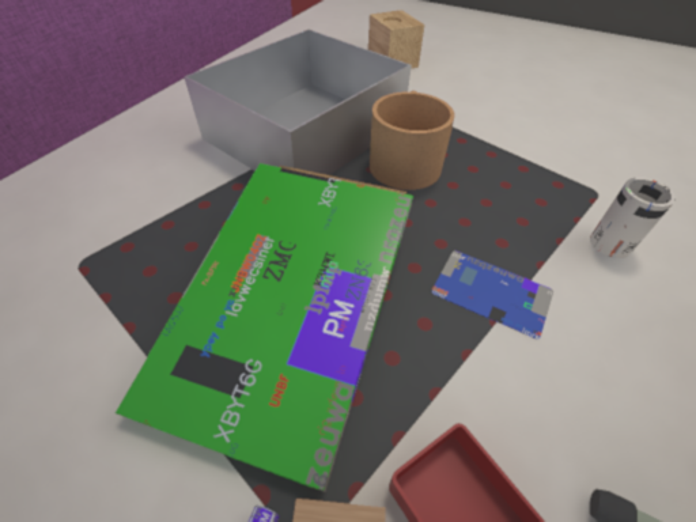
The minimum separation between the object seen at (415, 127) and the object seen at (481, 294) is 9 cm.
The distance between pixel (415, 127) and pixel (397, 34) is 20 cm.
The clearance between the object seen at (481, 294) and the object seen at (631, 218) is 7 cm.
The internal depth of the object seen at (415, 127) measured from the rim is 6 cm.
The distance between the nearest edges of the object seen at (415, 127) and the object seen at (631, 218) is 15 cm.
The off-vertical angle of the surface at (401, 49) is 0 degrees.
